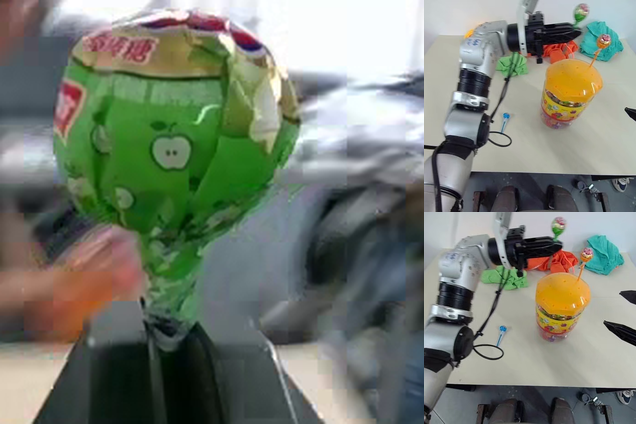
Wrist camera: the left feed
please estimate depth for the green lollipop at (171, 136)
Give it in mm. 81 millimetres.
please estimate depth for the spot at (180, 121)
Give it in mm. 81 millimetres.
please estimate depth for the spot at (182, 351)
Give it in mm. 86 millimetres.
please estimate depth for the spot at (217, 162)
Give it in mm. 82 millimetres.
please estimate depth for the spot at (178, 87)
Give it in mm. 82 millimetres.
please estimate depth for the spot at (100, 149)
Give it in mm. 83 millimetres.
